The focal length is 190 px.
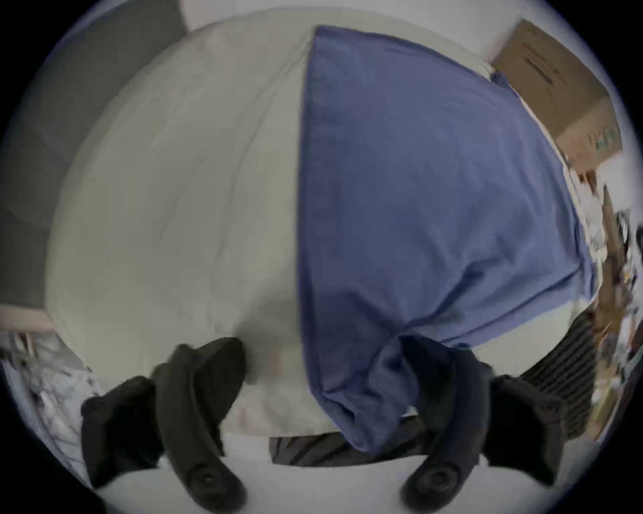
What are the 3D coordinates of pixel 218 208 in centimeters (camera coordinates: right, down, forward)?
(-6.1, -2.9, 10.0)

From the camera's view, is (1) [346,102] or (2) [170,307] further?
(1) [346,102]

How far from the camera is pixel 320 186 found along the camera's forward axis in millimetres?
112

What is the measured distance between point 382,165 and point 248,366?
0.154 metres

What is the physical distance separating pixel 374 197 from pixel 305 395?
131mm

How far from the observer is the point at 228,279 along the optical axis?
99 millimetres

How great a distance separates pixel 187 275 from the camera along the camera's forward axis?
3.81 inches

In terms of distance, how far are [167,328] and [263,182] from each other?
0.380 ft

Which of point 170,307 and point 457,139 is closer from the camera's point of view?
point 170,307

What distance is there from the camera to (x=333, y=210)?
0.112 metres

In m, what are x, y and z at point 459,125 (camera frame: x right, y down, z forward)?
(0.133, -0.128, 0.122)

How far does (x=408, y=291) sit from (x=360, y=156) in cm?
9.4

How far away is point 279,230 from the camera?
0.102 meters

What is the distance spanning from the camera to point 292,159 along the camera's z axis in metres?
0.108

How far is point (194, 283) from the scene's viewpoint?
0.097 metres

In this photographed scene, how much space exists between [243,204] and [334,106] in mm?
102

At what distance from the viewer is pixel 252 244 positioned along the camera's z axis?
0.101m

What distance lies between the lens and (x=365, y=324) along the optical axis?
104 millimetres

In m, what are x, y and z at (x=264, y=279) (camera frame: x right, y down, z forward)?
(-0.031, 0.012, 0.100)

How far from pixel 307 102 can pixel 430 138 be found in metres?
0.103

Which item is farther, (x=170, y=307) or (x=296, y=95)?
(x=296, y=95)
